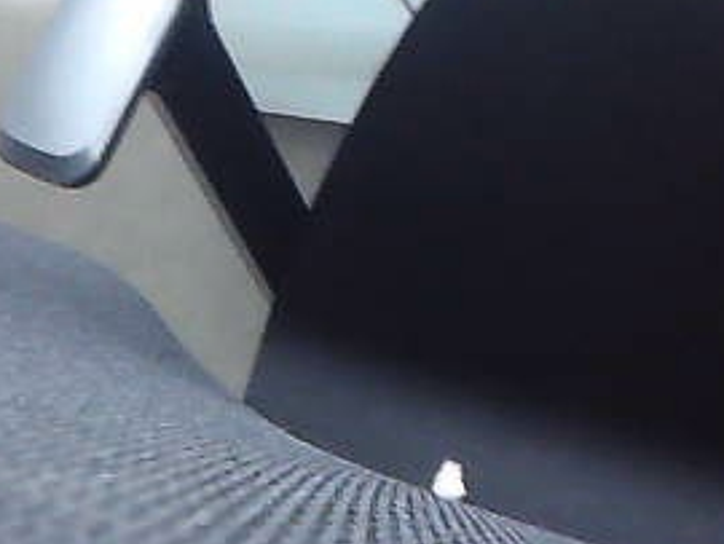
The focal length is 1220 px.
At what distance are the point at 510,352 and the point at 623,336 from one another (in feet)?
0.186

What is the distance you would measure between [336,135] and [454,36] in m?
0.691

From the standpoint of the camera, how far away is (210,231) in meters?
1.384

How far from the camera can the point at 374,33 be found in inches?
43.13

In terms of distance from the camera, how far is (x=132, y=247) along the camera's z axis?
1.428m

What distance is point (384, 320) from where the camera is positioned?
2.215 ft

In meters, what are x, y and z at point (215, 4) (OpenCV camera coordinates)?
(-0.140, -0.259, 1.158)

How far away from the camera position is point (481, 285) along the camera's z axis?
25.41 inches

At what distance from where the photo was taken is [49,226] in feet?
4.958

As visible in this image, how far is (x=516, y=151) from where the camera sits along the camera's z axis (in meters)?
0.636

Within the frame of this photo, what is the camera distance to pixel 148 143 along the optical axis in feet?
4.904

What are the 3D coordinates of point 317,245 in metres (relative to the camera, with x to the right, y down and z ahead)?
(-0.025, -0.015, 0.711)

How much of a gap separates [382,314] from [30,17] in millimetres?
1232

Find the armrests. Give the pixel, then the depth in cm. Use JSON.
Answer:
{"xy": [97, 62], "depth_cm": 57.6}

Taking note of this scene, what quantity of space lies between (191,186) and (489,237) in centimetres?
83.7
